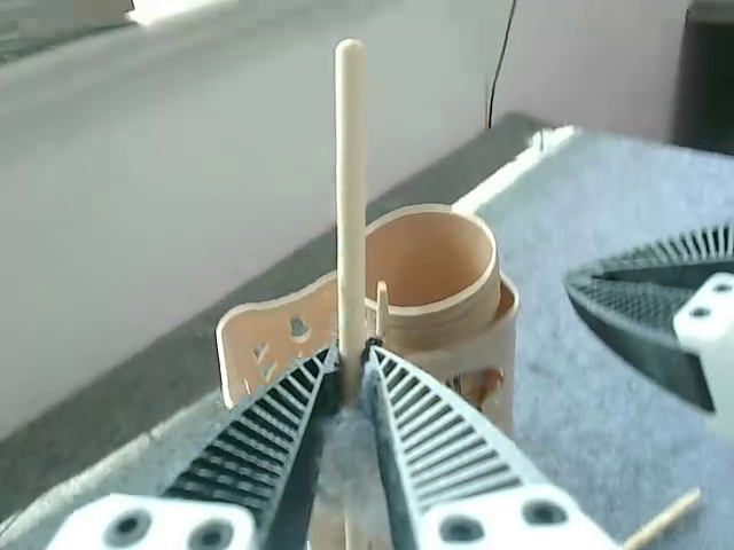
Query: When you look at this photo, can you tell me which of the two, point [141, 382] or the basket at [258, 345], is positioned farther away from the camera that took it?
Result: point [141, 382]
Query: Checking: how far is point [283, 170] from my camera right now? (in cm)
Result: about 54.9cm
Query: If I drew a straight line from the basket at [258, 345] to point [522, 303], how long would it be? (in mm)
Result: about 274mm
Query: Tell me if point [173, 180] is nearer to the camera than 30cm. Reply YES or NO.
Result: NO
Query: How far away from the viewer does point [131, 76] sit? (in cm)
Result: about 41.8cm
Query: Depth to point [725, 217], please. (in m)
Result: about 0.509m
